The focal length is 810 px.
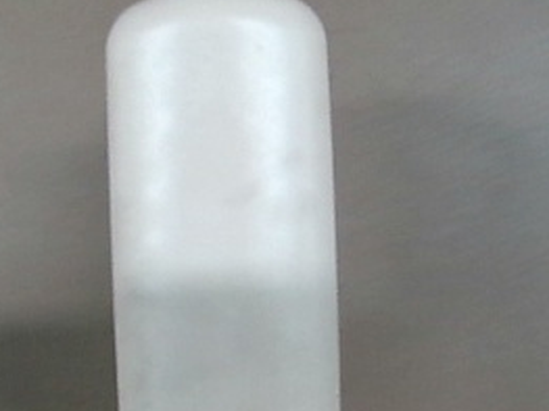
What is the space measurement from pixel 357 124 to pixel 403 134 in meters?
0.013

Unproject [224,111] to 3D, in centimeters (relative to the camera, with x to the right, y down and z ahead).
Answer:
(-0.8, -1.5, 13.5)

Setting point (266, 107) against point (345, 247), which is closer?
point (266, 107)

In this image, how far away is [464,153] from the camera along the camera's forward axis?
9.15 inches

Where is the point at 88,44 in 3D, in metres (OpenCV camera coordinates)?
(-0.054, -0.046, 0.243)

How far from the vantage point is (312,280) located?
13.7 centimetres

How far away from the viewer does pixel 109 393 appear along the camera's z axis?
9.38 inches

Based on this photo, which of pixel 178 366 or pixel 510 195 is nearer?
pixel 178 366

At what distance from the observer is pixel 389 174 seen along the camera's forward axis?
23.4 centimetres

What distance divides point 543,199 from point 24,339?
15.8 cm

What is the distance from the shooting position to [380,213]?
0.767 ft

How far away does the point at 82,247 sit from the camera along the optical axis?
24.1 cm

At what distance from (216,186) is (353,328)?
0.111 m

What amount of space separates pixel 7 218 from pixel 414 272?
12.1 cm

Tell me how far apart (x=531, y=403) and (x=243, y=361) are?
0.420 feet

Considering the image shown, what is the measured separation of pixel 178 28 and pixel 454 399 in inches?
5.66

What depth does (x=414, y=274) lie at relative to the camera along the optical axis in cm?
23.2

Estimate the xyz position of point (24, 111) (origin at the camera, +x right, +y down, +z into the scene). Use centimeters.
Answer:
(-7.4, -2.7, 24.4)

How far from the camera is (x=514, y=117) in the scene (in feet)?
0.760

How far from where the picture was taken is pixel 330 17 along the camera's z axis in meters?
0.237

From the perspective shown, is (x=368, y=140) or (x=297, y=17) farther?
(x=368, y=140)
